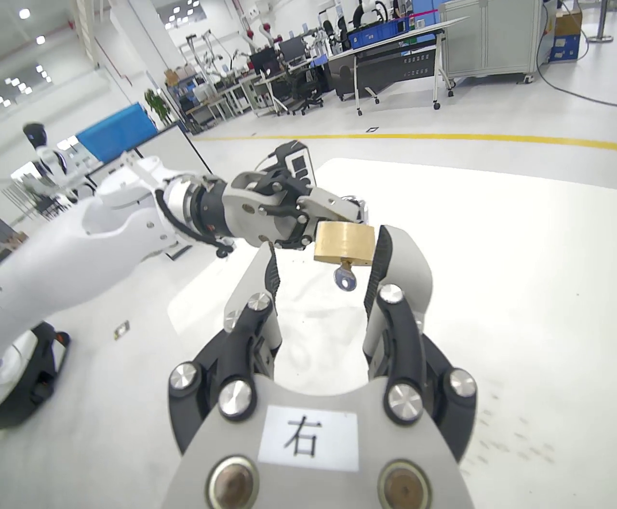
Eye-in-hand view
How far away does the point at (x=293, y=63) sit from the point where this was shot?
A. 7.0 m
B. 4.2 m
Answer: B
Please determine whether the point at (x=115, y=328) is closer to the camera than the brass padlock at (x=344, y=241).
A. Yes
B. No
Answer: B
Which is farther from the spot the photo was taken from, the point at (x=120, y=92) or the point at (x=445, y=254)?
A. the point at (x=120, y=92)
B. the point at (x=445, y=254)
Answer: A
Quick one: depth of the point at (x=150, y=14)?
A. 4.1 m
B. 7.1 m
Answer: A
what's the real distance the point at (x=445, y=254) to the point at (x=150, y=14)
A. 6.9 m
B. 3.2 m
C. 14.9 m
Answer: A
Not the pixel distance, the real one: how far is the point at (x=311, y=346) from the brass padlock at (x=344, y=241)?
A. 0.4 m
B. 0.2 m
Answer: B
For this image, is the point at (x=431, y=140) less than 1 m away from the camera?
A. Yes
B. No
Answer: B
